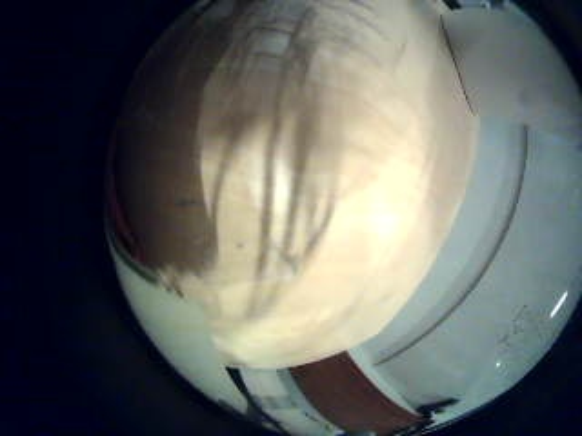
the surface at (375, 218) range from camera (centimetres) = 8
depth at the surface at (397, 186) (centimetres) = 8
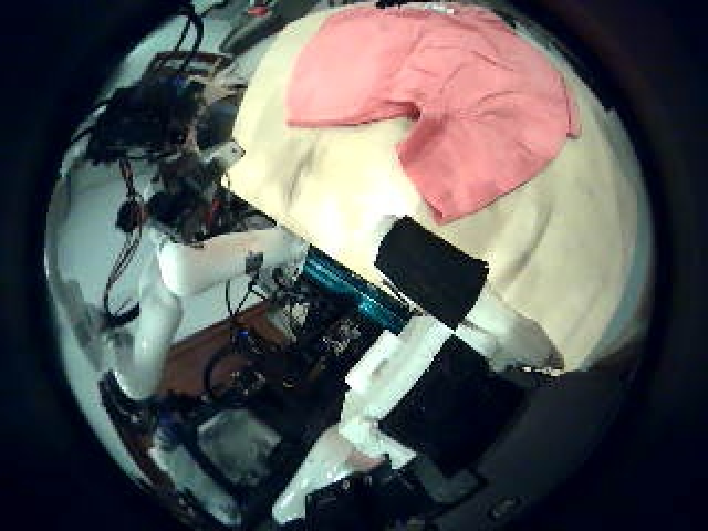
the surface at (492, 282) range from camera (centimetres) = 20
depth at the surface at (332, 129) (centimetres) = 27
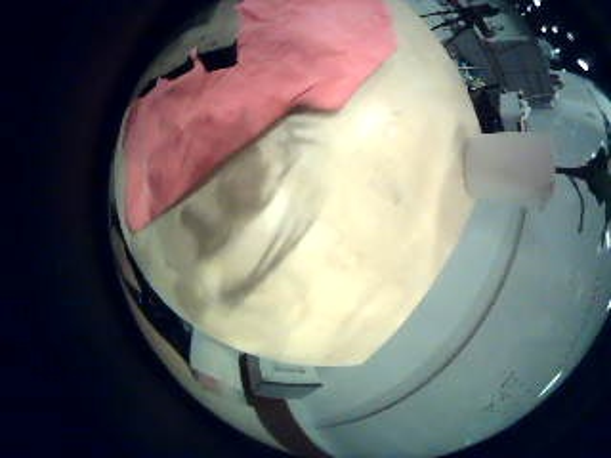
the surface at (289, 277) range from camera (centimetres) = 14
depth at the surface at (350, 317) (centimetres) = 19
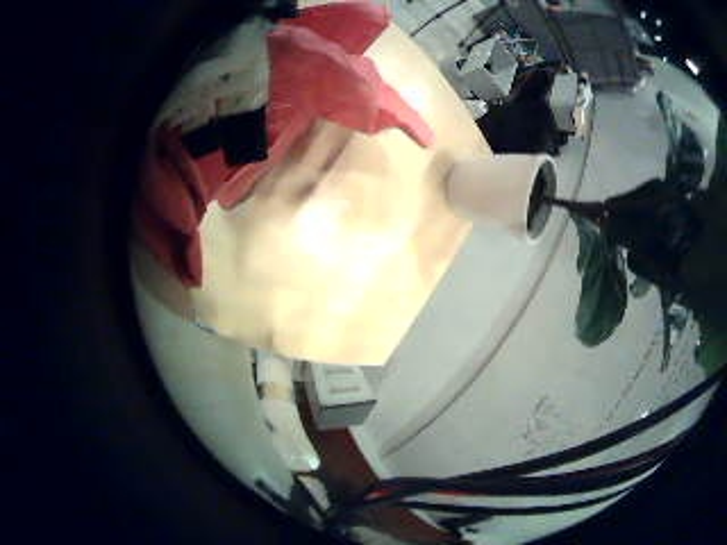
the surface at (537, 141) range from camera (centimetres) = 92
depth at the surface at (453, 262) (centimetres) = 105
